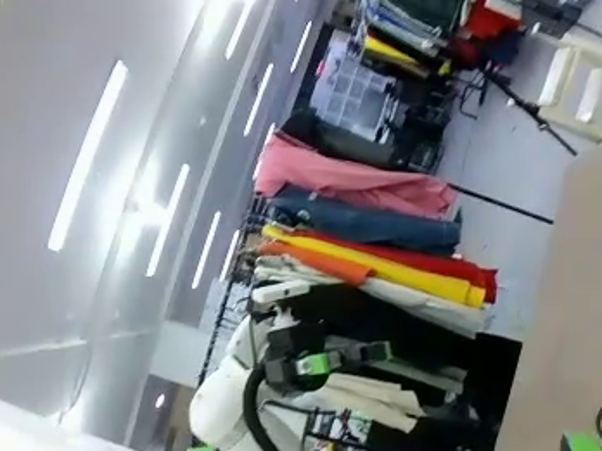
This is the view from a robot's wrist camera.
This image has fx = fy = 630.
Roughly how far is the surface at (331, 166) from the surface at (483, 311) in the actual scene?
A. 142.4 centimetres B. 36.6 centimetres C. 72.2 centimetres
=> C. 72.2 centimetres
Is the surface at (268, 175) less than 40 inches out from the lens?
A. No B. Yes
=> A. No
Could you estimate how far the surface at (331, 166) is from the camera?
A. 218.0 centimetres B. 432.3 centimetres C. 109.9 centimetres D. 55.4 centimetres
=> A. 218.0 centimetres
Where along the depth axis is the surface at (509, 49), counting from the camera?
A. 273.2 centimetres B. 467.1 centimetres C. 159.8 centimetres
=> B. 467.1 centimetres
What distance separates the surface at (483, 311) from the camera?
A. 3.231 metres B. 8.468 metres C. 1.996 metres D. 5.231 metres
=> C. 1.996 metres
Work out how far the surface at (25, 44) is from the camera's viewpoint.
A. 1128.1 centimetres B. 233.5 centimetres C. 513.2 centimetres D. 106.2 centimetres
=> B. 233.5 centimetres
